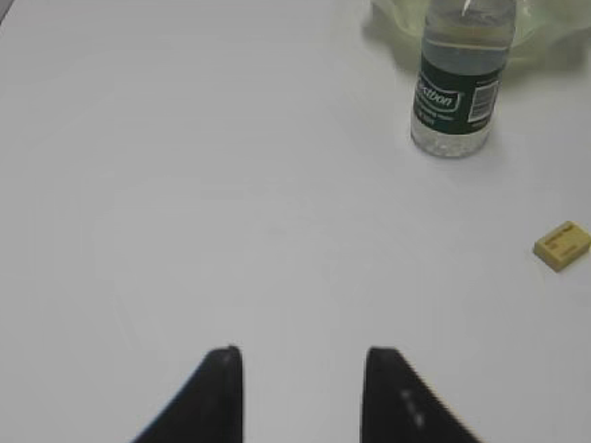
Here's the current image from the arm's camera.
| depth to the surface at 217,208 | 18 inches |
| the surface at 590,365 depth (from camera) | 15 inches |
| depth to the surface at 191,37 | 24 inches |
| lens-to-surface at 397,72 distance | 23 inches |
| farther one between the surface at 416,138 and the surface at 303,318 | the surface at 416,138 |
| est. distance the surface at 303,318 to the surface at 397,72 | 10 inches |
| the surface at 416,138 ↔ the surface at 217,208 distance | 6 inches |
